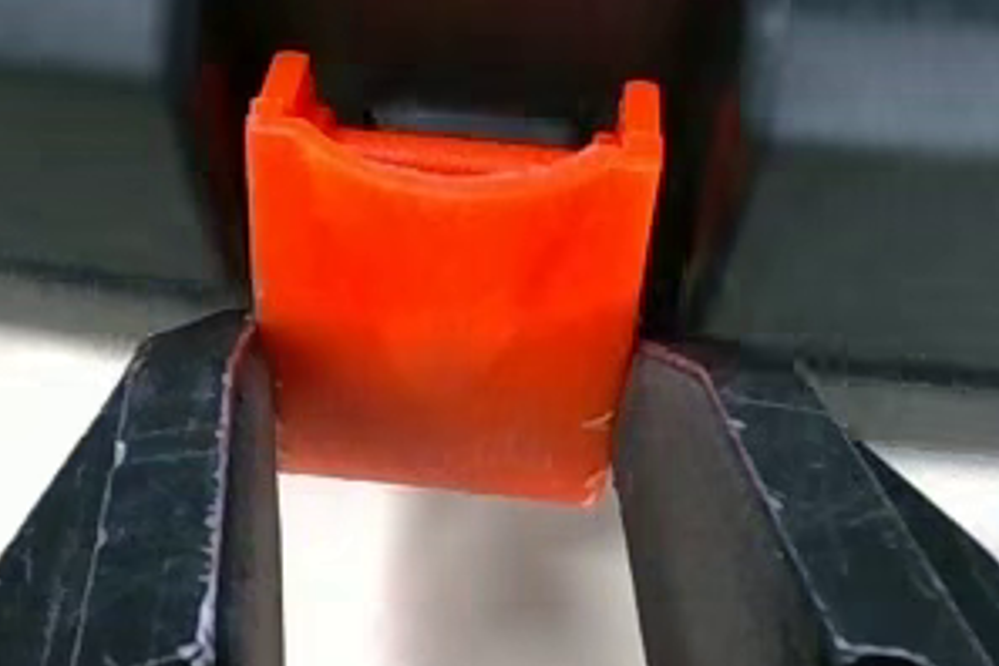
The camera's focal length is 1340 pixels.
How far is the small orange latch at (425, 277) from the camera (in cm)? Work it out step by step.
True span ≈ 2.9 cm
Edges: (253, 264), (642, 295)
Span in the image = √((642 - 253)² + (295 - 264)²) = 390 px
Distance = focal length × true span / span in the image = 1340 × 2.9 / 390 = 10.0 cm
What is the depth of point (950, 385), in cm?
10.5
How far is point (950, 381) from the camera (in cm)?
10.5
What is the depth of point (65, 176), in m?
0.104
